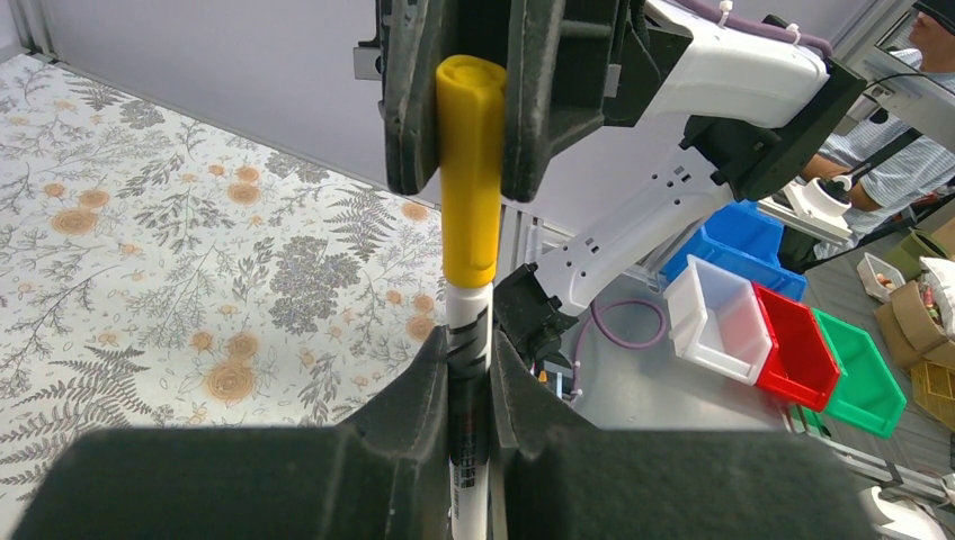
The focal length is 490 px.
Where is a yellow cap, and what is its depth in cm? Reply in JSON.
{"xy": [472, 78], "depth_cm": 7.8}
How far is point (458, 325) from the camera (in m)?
0.106
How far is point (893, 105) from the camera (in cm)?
80.2
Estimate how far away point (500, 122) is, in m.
0.079
